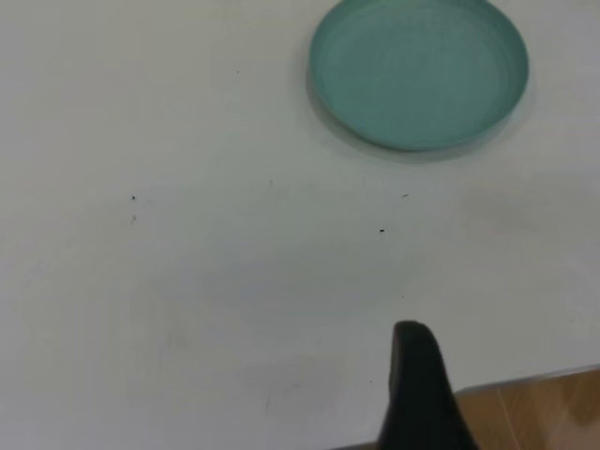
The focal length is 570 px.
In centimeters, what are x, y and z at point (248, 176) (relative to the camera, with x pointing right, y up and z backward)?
(-5.0, 4.8, -49.5)

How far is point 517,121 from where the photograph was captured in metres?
0.513

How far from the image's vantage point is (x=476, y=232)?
0.466m

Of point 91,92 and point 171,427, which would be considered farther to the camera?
point 91,92

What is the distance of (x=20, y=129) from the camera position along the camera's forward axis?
52.2 cm

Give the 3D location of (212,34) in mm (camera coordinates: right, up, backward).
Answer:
(-92, 195, -568)

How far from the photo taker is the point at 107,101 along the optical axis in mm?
534

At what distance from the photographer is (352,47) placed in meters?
0.554

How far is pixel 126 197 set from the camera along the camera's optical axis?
0.488 m

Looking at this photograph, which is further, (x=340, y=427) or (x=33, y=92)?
(x=33, y=92)

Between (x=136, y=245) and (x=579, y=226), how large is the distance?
0.358 metres

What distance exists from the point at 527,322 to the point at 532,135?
173 mm

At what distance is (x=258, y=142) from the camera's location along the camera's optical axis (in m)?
0.510

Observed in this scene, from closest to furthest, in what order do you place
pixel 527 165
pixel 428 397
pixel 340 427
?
1. pixel 428 397
2. pixel 340 427
3. pixel 527 165

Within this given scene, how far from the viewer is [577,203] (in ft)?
1.558

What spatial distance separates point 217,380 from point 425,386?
341 mm

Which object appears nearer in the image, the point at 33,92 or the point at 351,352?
the point at 351,352

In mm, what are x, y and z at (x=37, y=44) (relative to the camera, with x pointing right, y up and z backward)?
(-262, 184, -567)

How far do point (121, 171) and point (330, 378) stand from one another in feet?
0.829

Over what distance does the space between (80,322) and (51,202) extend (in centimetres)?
11.4

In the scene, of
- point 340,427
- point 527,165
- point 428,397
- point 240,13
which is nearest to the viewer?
point 428,397

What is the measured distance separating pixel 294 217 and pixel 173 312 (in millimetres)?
123

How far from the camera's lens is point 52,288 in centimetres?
45.4
